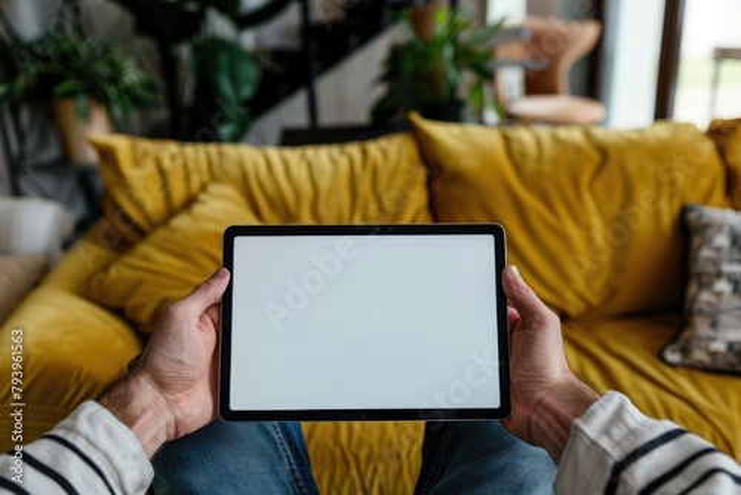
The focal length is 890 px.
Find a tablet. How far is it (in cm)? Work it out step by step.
Location: (365, 322)
Endpoints: (223, 328), (504, 319)
Apparent size = sqrt((504 - 223)^2 + (328 - 319)^2) = 281 px
Actual size: about 24.6 cm
Distance = focal length * actual size / apparent size = 890 * 24.6 / 281 = 77.9 cm
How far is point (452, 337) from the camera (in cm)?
77.4
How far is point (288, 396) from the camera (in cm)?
77.1
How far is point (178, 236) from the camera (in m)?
1.11
